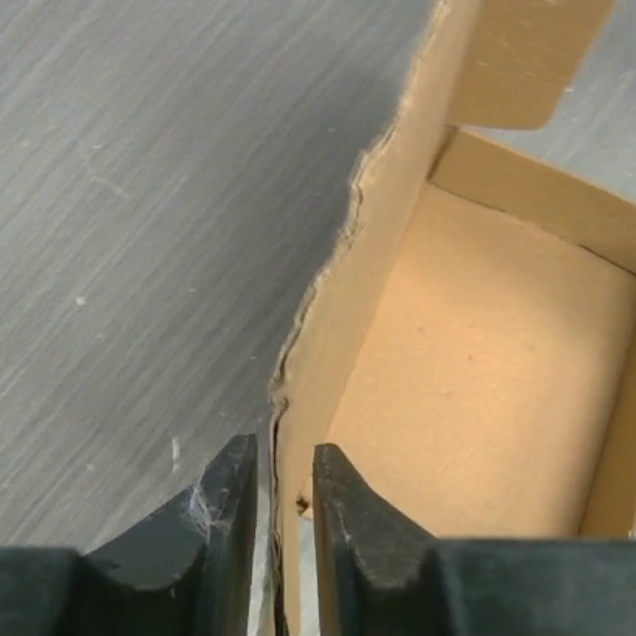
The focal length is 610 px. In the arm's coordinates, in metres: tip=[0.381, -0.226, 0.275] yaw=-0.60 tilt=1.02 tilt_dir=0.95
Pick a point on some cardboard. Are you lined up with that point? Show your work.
Cardboard: at (488, 341)
Where the gripper would land, going straight down: (267, 453)
Gap right in the picture ≈ 0.148 m
Gap up in the picture ≈ 0.077 m
Picture right, in the arm's axes = (cos(yaw), sin(yaw)) = (cos(-0.60), sin(-0.60)) = (0.825, -0.565)
Picture up, in the arm's axes = (-sin(yaw), cos(yaw)) = (0.565, 0.825)
Move = gap right × picture right + gap up × picture up = 0.148 × (0.825, -0.565) + 0.077 × (0.565, 0.825) = (0.166, -0.020) m
Goal = tip + move = (0.381, -0.226) + (0.166, -0.020) = (0.547, -0.246) m
Length of the move = √(0.166² + (-0.020)²) = 0.167 m
Lined up (within 0.02 m)? 0.167 ≥ 0.02, so no
